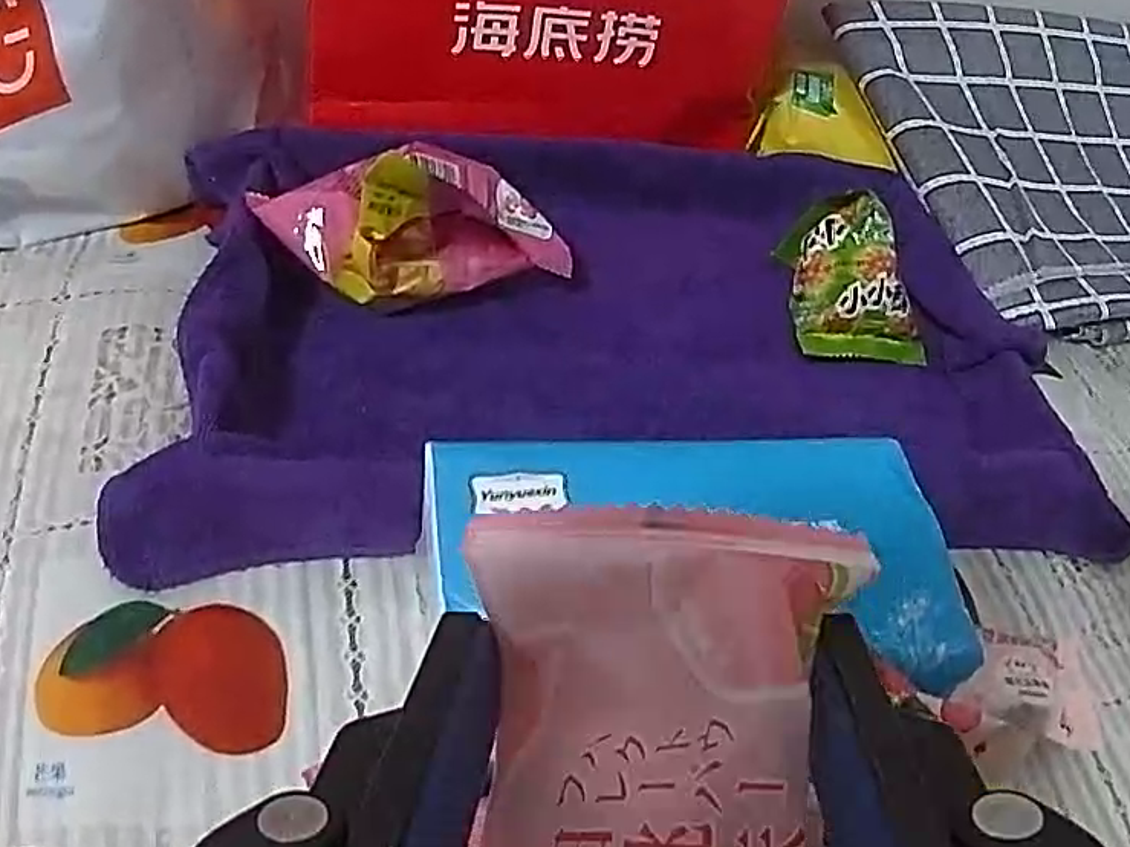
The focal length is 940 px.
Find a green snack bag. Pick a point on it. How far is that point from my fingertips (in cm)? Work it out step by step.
Where the fingertips would meet: at (641, 645), depth ≈ 13.1 cm
Green snack bag: at (853, 280), depth ≈ 40.3 cm
Ahead = object depth - fingertip depth = 40.3 - 13.1 = 27.2 cm
Right of the fingertips ≈ 9.3 cm
Down from the fingertips ≈ -8.7 cm
Total distance = sqrt(ahead^2 + right^2 + down^2) = sqrt(27.2^2 + 9.3^2 + (-8.7)^2) = 30.0 cm
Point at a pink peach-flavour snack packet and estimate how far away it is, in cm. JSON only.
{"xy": [655, 778], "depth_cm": 10.7}
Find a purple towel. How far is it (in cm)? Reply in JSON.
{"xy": [601, 395], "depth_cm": 37.1}
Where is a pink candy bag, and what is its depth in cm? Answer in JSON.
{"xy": [418, 234], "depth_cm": 34.4}
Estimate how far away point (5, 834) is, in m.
0.20
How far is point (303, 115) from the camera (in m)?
0.45
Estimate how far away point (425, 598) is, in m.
0.29
